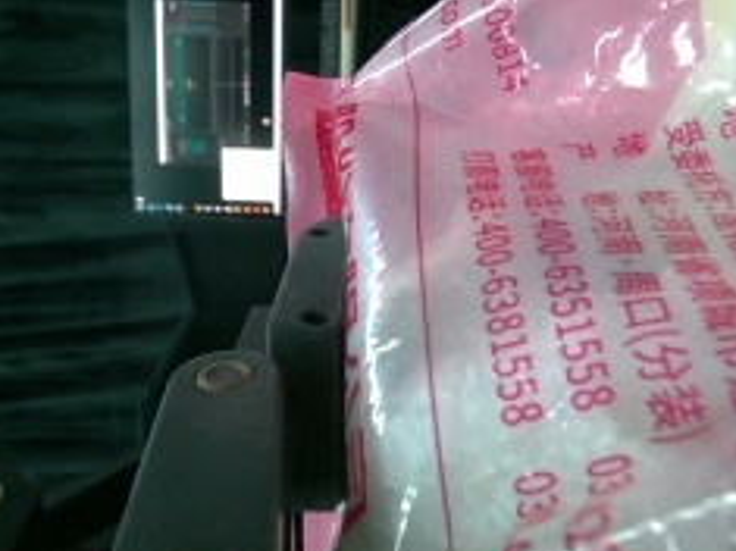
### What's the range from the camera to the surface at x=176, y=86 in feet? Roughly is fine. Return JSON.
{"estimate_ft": 6}

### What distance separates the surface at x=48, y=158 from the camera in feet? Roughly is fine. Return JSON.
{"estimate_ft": 7}

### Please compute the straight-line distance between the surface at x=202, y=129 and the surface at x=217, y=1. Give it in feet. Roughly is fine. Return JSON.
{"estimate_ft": 1}

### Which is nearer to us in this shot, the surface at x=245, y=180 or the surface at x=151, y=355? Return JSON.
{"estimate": "surface at x=245, y=180"}

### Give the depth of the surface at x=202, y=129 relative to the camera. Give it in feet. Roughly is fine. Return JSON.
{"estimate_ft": 6}

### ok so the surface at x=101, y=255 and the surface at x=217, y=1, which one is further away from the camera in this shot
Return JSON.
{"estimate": "surface at x=101, y=255"}

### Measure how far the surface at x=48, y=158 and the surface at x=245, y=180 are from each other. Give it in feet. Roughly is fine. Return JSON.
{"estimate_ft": 2}

